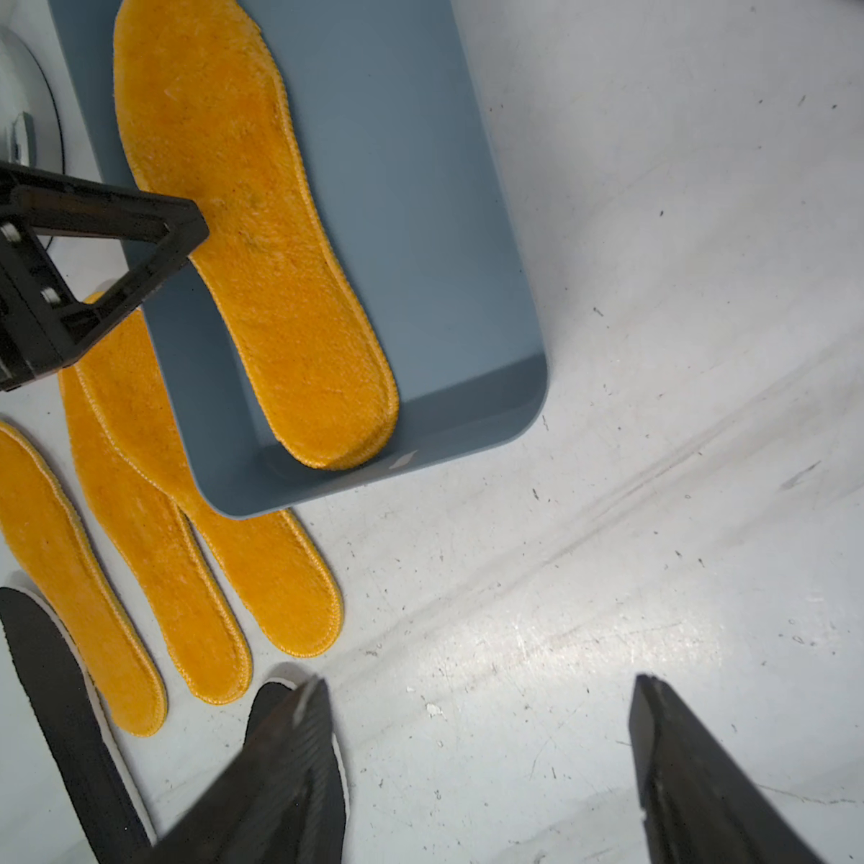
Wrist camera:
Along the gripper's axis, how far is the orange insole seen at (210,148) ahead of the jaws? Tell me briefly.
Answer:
7.5 in along the approach axis.
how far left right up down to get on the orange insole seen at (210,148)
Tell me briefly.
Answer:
5.0 in left and 3.8 in up, then it's aligned.
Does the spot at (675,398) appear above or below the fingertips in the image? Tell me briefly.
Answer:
The spot at (675,398) appears above the fingertips in the image.
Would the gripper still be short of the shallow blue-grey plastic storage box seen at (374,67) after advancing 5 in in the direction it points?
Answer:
Yes
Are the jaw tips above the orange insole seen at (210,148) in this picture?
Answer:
No.
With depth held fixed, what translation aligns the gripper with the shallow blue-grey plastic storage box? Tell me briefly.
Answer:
2.0 in left and 5.1 in up, then it's aligned.
